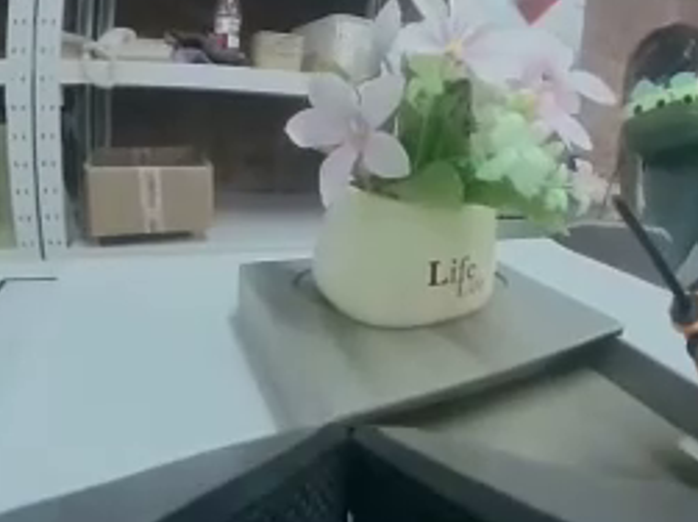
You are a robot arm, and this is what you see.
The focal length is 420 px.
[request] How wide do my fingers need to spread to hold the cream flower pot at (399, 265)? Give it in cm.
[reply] About 7.2 centimeters.
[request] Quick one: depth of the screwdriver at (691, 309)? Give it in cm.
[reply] About 15.3 centimeters.
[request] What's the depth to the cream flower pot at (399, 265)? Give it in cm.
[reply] About 23.5 centimeters.
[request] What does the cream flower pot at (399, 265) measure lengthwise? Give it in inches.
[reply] About 4.6 inches.
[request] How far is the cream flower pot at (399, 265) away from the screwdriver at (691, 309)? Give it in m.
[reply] About 0.149 meters.
